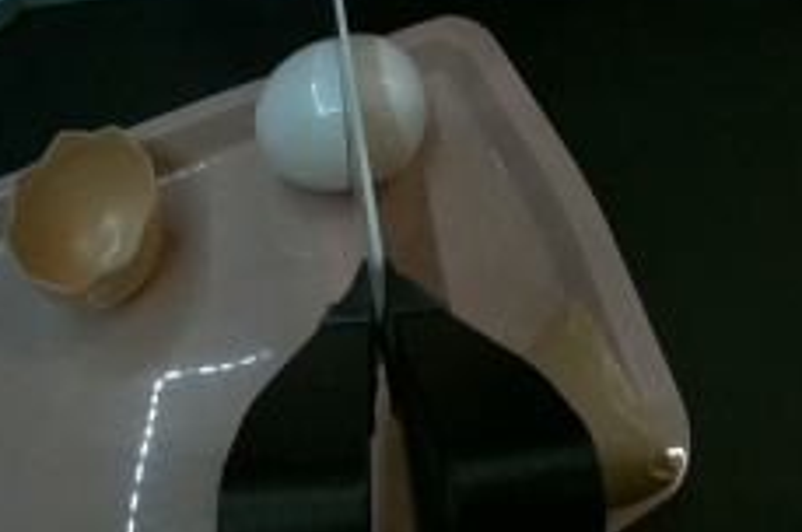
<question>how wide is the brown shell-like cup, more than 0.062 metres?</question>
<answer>No.</answer>
